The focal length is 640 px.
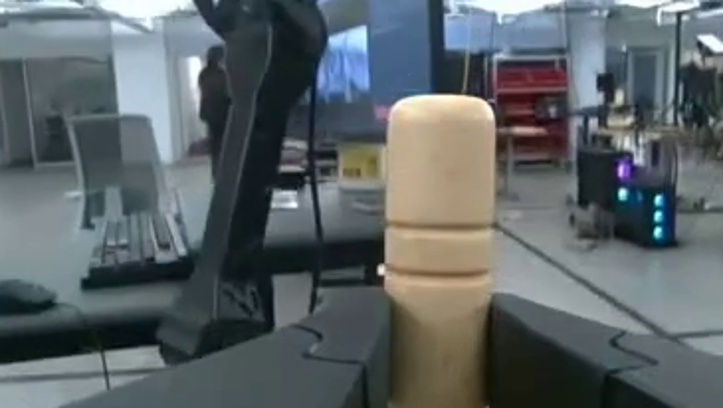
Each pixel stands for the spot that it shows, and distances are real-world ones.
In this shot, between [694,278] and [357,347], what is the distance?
4.328 meters

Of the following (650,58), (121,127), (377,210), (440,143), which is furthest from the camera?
(650,58)

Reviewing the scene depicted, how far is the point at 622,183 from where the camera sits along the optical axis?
4.844m

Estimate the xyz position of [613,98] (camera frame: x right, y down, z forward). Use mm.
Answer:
(2072, -872, 5213)

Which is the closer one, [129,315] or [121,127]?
[129,315]

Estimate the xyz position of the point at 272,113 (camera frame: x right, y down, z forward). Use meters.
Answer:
(-0.068, -0.070, 0.498)

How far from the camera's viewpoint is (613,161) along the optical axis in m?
4.991

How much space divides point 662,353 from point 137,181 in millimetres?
3434

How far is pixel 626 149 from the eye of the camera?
4.987 m

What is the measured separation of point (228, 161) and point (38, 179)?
510.4 cm

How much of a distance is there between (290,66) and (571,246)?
4.469 m

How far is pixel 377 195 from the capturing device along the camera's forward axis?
1.183 metres

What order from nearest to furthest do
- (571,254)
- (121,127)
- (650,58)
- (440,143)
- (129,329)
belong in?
1. (440,143)
2. (129,329)
3. (121,127)
4. (571,254)
5. (650,58)

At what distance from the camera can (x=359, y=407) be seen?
0.060m

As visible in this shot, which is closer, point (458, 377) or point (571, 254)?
point (458, 377)

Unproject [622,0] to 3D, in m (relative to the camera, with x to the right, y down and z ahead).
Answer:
(2.100, -1.629, 5.080)

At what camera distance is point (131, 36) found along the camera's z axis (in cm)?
466.6

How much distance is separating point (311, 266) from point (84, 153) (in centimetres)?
263.4

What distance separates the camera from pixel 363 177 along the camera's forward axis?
1.289 metres

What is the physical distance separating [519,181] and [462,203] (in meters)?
5.631

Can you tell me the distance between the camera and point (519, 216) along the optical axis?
558.0 cm

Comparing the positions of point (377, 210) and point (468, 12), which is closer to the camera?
point (377, 210)

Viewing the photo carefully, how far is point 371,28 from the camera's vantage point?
2.914 feet
